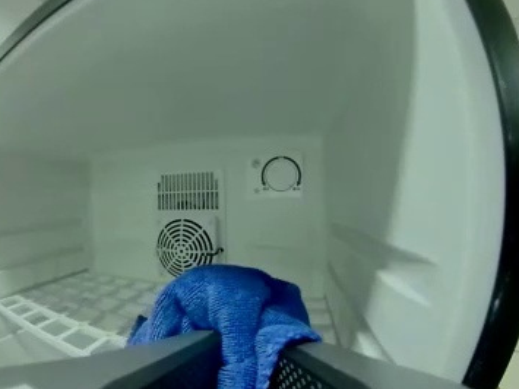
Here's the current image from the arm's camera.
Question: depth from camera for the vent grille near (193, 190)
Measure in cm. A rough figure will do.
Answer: 28

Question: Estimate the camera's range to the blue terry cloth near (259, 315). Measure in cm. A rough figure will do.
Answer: 10

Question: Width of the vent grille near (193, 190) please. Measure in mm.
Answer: 48

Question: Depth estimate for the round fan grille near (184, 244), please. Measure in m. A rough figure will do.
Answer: 0.27

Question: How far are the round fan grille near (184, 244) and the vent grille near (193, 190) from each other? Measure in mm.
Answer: 70

